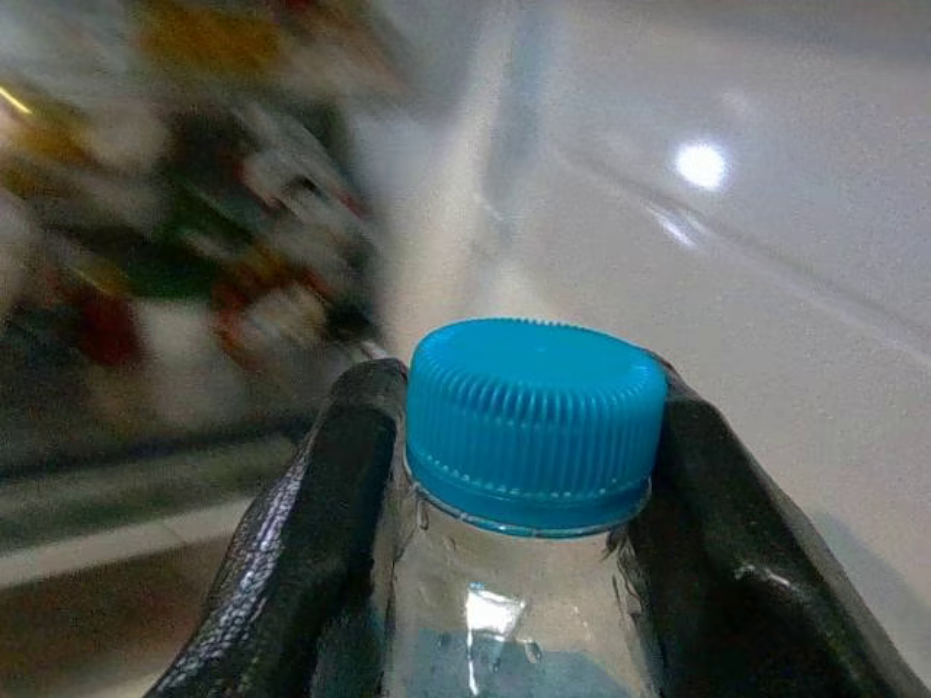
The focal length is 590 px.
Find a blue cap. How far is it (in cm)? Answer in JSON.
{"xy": [534, 418], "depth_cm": 5.9}
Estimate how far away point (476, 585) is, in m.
0.07
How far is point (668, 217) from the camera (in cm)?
29.1
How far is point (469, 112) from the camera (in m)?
0.46
